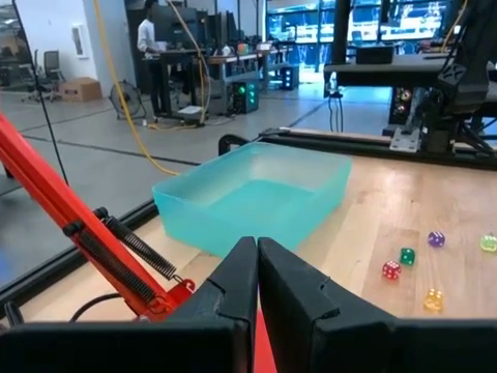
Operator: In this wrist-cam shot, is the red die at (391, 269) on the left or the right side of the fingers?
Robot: Confirmed: right.
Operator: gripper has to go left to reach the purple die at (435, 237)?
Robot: no
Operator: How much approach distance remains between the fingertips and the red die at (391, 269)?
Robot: Approximately 8 inches.
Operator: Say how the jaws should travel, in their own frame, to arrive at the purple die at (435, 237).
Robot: Go 10 inches right, 5 inches down and 10 inches forward.
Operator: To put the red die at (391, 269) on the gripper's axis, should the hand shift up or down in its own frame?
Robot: For pointing at the red die at (391, 269), the required vertical shift in gripper coordinates is down.
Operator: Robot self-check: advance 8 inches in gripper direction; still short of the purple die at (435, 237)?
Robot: yes
